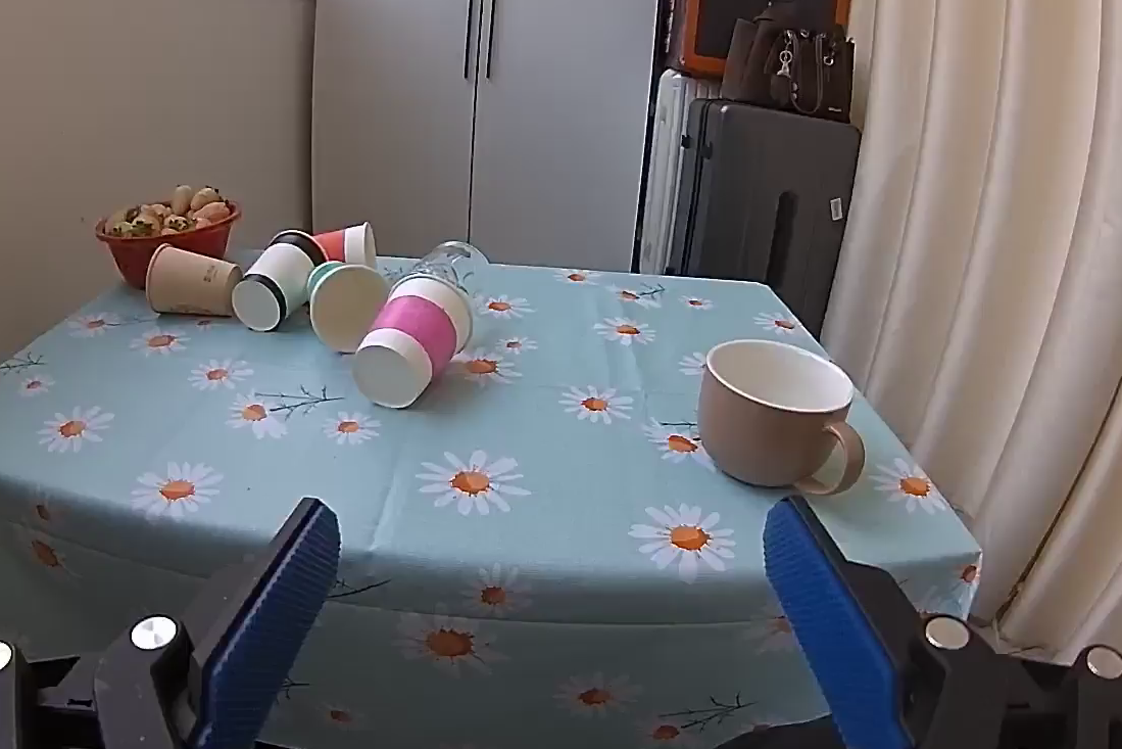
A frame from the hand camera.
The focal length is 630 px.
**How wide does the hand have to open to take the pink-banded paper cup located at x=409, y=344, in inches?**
2.3

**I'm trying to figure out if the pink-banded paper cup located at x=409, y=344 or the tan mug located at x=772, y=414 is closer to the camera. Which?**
tan mug

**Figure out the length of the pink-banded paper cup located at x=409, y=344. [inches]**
3.4

